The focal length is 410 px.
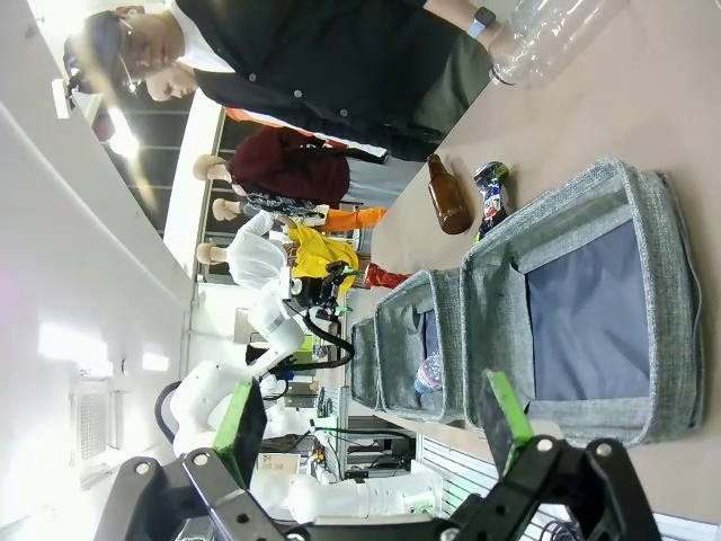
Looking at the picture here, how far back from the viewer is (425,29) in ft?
2.13

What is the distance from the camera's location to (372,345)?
3.432ft

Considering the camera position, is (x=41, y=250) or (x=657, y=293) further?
(x=41, y=250)

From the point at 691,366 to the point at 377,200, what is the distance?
88.88 inches

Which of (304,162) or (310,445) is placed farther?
(310,445)

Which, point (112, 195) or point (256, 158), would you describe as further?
point (112, 195)

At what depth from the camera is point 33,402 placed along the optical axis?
1.77 metres

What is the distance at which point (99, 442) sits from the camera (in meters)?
2.58

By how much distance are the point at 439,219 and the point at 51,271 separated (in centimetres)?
255.3

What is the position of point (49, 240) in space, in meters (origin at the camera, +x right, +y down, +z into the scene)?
(-1.991, -0.244, 2.038)

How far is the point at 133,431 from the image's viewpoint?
3350mm

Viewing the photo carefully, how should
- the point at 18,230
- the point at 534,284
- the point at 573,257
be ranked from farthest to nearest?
1. the point at 18,230
2. the point at 534,284
3. the point at 573,257

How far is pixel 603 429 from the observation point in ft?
1.03

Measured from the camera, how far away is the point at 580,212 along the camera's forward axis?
34.6 cm

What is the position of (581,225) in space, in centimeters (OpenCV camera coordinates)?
(22.8, -5.5, 37.7)

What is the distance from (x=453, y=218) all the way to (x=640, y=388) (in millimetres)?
428

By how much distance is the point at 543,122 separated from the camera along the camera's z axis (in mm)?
465

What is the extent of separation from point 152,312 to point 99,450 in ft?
6.31

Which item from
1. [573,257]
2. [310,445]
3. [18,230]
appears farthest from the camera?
[310,445]

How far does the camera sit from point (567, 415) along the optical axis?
0.39 meters

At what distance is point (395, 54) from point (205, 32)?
352 mm

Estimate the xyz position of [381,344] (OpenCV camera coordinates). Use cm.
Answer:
(3.9, 13.2, 81.4)

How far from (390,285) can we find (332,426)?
178.9 cm
